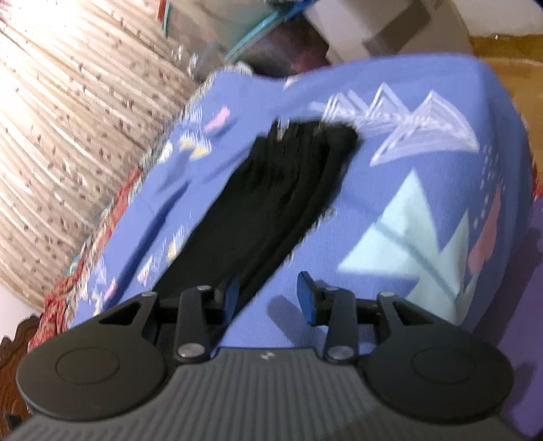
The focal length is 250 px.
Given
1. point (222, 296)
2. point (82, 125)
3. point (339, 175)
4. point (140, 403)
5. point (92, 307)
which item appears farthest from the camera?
point (82, 125)

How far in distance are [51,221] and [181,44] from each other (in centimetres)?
114.3

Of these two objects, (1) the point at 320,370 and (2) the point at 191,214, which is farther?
(2) the point at 191,214

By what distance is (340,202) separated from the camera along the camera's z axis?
204 millimetres

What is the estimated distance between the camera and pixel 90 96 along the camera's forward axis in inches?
35.49

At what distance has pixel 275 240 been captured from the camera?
0.692ft

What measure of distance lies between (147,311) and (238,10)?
0.637 metres

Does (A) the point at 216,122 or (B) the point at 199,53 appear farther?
(B) the point at 199,53

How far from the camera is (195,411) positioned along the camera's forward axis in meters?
0.039

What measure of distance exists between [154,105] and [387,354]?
1321 mm

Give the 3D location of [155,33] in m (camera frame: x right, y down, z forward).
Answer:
(-0.550, -0.925, 0.885)

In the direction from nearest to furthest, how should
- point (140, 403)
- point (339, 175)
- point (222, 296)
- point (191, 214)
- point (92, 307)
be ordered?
point (140, 403) < point (222, 296) < point (339, 175) < point (191, 214) < point (92, 307)

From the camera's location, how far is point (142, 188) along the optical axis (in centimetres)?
52.9

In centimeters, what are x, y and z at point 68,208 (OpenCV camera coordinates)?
(-106.4, -8.3, 104.4)

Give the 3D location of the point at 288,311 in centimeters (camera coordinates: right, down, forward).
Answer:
(1.4, 6.4, 17.6)

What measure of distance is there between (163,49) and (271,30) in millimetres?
850

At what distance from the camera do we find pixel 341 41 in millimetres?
372

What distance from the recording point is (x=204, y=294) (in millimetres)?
92

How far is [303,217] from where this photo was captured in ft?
0.690

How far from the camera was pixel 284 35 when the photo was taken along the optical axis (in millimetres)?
427

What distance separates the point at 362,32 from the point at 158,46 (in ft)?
3.461

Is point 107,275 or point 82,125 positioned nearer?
point 107,275

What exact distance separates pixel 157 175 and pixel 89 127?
872 mm
